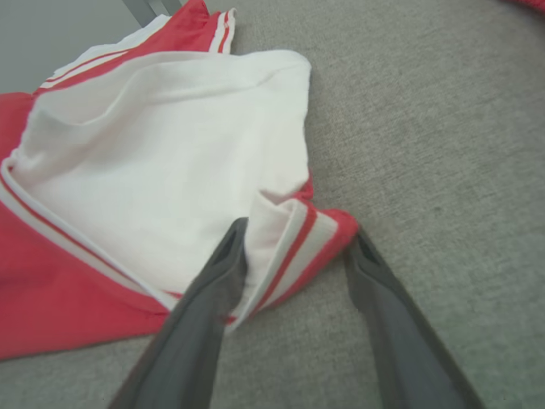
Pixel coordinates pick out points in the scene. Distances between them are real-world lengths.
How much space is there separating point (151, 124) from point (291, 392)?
0.437ft

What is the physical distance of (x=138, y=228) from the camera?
0.389 ft

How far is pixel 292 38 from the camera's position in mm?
167

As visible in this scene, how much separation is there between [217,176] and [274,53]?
0.262 ft

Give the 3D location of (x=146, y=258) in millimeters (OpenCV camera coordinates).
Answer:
(-50, 21, 112)

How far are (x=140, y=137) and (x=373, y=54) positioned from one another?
0.400ft

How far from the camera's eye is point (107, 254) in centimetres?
11.3

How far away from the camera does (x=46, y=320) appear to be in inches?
4.75

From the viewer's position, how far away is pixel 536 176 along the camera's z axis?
0.081 m

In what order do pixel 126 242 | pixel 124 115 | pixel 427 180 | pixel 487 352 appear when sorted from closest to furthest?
pixel 487 352, pixel 427 180, pixel 126 242, pixel 124 115

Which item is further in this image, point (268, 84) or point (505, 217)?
point (268, 84)

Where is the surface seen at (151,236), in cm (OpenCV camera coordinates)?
(-4.9, 1.3, 11.6)

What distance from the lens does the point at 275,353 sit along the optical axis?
89mm

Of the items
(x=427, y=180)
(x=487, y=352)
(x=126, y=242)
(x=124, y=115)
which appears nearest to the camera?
(x=487, y=352)

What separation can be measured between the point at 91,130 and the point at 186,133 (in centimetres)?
4.5

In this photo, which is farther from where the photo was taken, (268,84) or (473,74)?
(268,84)

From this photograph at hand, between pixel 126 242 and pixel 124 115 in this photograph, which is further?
pixel 124 115

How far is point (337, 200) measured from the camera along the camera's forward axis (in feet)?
0.339

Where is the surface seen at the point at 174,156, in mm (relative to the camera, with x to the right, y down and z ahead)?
(-46, -23, 134)

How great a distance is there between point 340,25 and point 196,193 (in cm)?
12.6

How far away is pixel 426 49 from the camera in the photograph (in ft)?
0.400

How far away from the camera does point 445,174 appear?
9.2cm

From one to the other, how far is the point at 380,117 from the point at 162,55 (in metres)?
0.122
